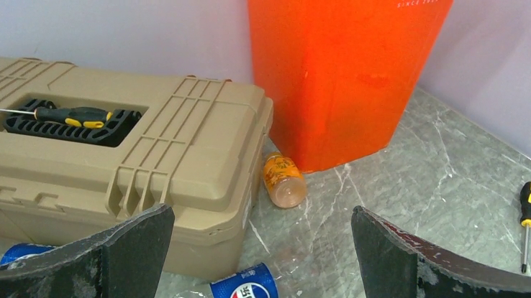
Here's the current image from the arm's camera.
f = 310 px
How far must the arm move sideways so the gripper is aligned with the bottle at x=284, y=179 (cm)? Round it. Write numbers in words.
Two centimetres right
Quick one: fingertip distance to the tan toolbox at x=57, y=188 (cm)? Round it. Write numbers in words.
Twenty-eight centimetres
Moving forward 40 centimetres along where it's aimed, does the hand stay short of the bottle at x=284, y=179?
No
